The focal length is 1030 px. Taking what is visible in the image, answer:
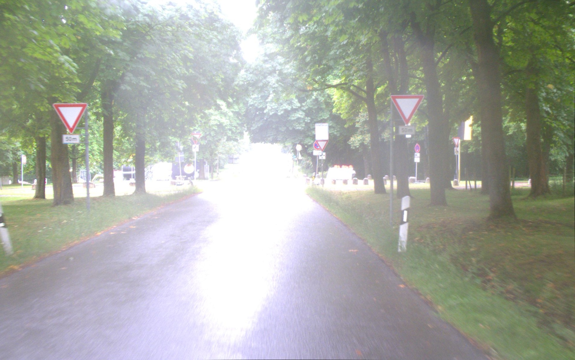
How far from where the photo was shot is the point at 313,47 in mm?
42971

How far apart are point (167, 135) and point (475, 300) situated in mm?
42056

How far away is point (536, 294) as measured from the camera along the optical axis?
14300 millimetres

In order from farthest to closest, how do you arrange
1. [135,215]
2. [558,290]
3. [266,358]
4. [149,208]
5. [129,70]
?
[129,70], [149,208], [135,215], [558,290], [266,358]

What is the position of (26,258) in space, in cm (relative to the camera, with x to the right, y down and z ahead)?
(-410, 129, 1622)

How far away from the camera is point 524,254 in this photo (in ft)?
58.7

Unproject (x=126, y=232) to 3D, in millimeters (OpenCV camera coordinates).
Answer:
(-3453, 1199, 22234)

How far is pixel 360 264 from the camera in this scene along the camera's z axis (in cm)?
1692

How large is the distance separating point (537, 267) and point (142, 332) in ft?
27.9

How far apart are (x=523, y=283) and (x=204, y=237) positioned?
6.68 m

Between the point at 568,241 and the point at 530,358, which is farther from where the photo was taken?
the point at 568,241

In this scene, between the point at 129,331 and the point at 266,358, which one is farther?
the point at 129,331

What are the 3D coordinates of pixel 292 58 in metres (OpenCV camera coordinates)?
(0.36, -6.05, 52.94)

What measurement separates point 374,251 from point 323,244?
1.28 meters

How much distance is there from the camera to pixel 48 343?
8687 millimetres

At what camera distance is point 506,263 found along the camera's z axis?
17.3m

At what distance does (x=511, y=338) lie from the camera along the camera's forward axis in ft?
30.8

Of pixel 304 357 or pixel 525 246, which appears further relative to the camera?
pixel 525 246

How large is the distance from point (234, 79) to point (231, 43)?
383 inches

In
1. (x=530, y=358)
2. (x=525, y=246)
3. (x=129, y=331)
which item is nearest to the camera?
(x=530, y=358)

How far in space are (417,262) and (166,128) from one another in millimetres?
36244

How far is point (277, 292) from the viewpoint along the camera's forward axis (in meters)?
11.9

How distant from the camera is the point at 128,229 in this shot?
2281cm
